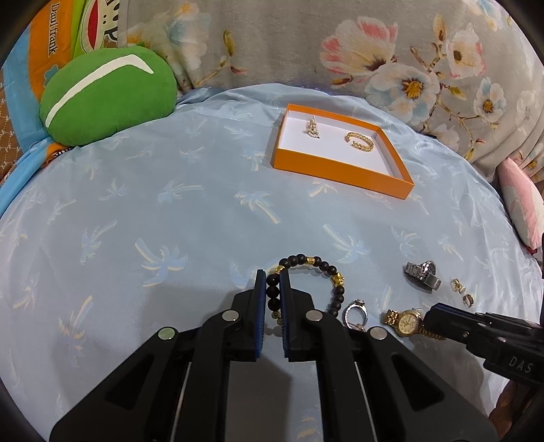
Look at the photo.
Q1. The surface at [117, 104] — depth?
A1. approximately 28.4 cm

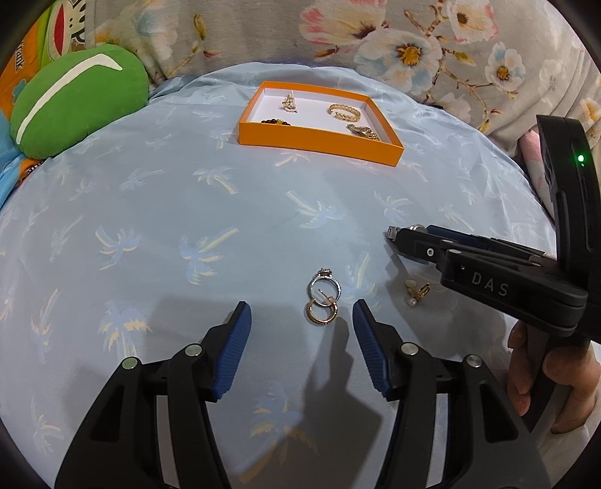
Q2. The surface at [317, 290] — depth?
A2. approximately 14.2 cm

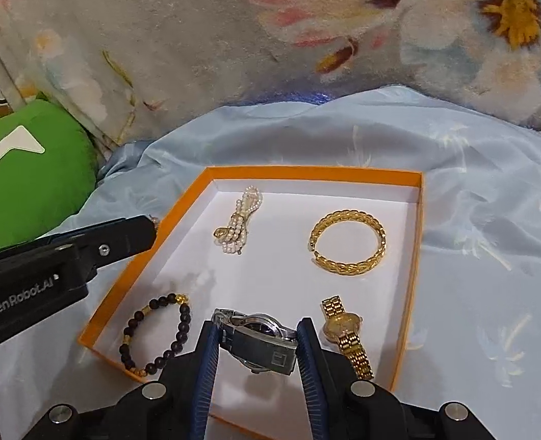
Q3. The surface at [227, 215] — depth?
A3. approximately 29.2 cm

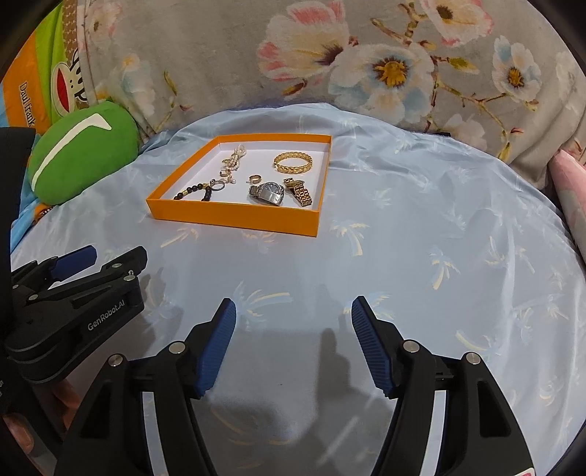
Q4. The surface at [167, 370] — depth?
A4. approximately 5.9 cm

